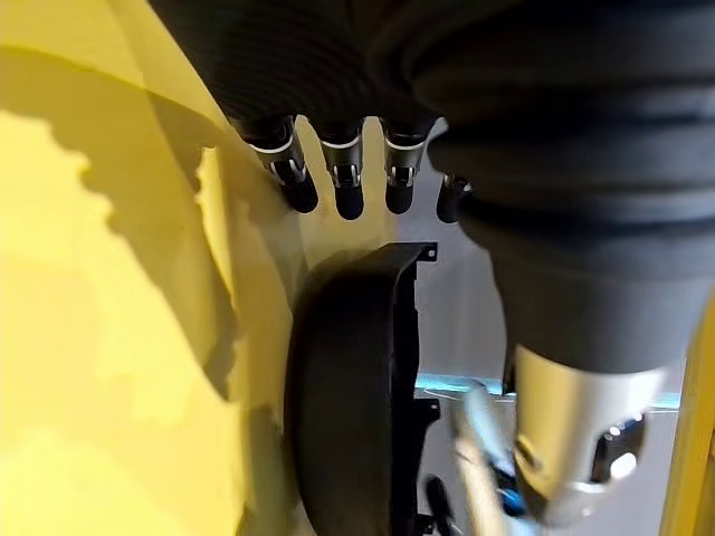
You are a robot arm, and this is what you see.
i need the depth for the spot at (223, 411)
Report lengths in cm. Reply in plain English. Its depth is about 12.3 cm.
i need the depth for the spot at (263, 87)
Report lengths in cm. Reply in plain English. Its depth is about 8.1 cm.
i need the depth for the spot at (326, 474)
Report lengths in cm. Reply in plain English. Its depth is about 16.5 cm.
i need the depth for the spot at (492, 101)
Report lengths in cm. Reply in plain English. Its depth is about 5.0 cm.
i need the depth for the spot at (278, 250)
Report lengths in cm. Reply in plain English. Its depth is about 15.5 cm.
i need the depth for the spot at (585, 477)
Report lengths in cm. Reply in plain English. Its depth is about 7.7 cm.
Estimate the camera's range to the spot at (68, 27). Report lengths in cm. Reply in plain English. The depth is 6.9 cm.
